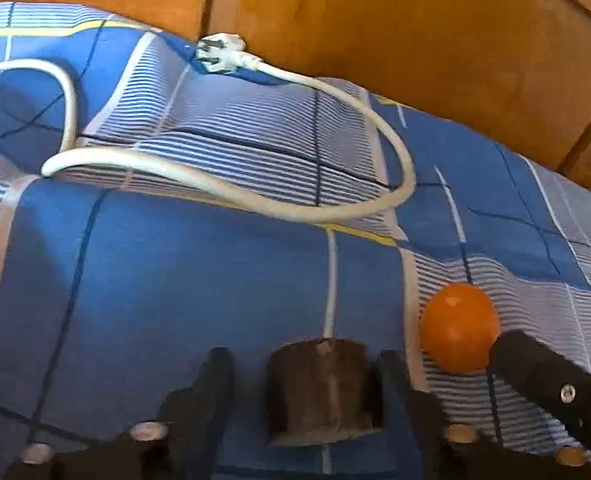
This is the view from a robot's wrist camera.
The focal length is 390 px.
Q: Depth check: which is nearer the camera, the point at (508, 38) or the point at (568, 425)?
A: the point at (568, 425)
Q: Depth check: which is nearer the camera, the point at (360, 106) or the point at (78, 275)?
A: the point at (78, 275)
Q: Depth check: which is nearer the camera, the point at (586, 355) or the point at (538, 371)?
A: the point at (538, 371)
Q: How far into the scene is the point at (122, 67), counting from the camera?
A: approximately 21.7 cm
